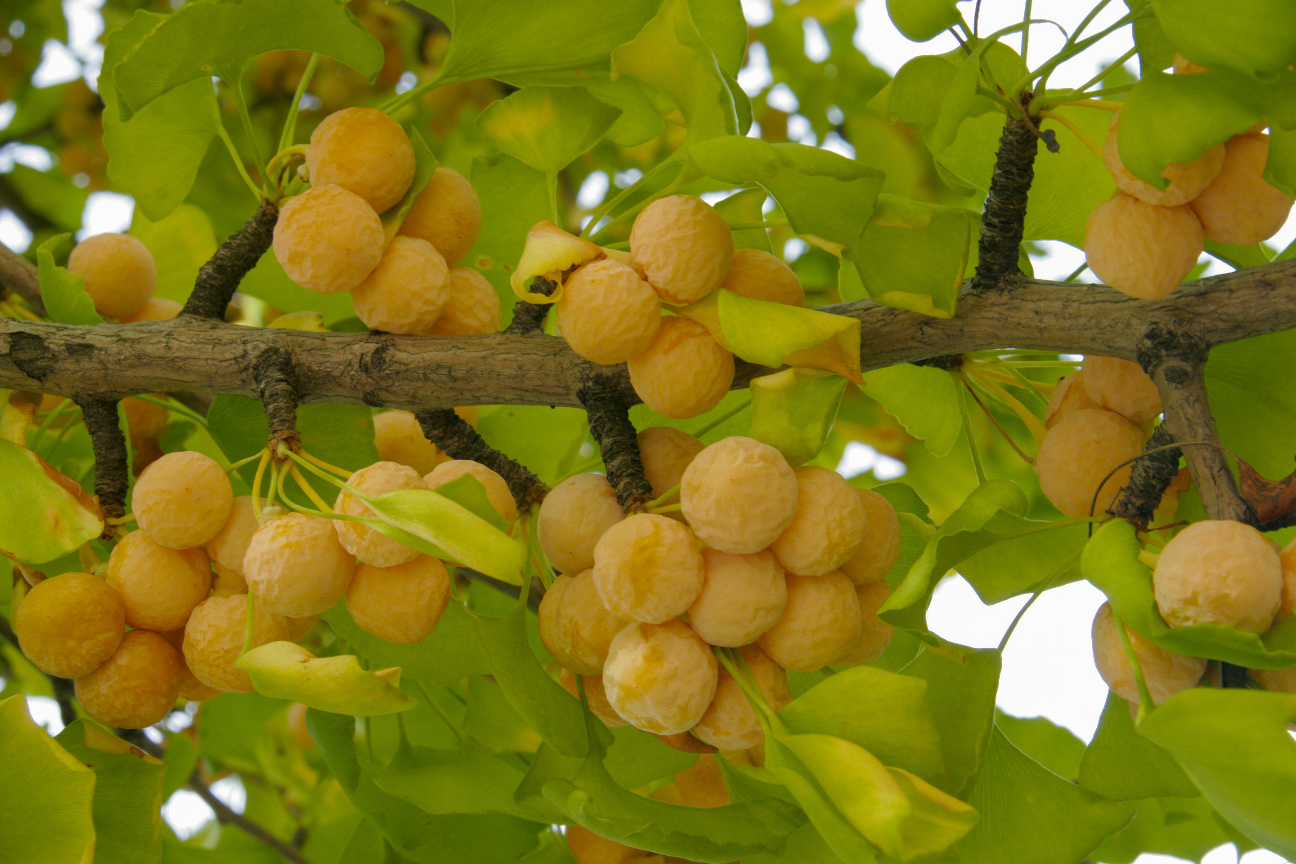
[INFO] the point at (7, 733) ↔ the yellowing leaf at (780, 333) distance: 200 millimeters
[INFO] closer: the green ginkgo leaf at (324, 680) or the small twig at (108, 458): the green ginkgo leaf
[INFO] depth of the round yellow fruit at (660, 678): 288 millimeters
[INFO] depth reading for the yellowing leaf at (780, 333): 281 millimeters
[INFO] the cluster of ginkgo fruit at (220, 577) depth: 346 millimeters
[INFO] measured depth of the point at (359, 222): 329 millimeters
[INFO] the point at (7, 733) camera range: 323 millimeters
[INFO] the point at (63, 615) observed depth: 333 millimeters
